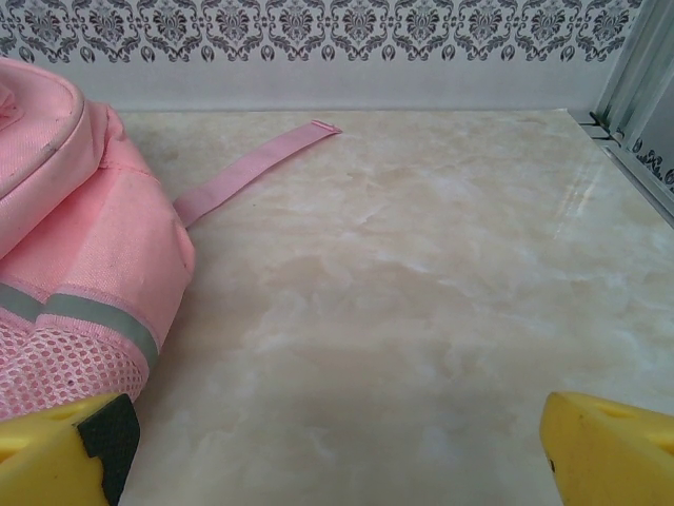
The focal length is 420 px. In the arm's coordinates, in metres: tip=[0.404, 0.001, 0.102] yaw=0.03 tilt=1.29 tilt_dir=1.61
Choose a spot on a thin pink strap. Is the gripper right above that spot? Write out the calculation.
Thin pink strap: at (253, 168)
Spot straight below the gripper: below the image
Gap right in the image ≈ -0.070 m
Gap up in the image ≈ 0.248 m
Image right, in the arm's axes = (cos(yaw), sin(yaw)) = (cos(0.03), sin(0.03)) = (1.000, 0.030)
Image up, in the arm's axes = (-sin(yaw), cos(yaw)) = (-0.030, 1.000)
Move = gap right · image right + gap up · image up = -0.070 · (1.000, 0.030) + 0.248 · (-0.030, 1.000) = (-0.077, 0.246) m
Goal = tip + move = (0.404, 0.001) + (-0.077, 0.246) = (0.327, 0.247) m
Distance to move = √((-0.077)² + 0.246²) = 0.258 m
Lined up (within 0.02 m)? 0.258 ≥ 0.02, so no
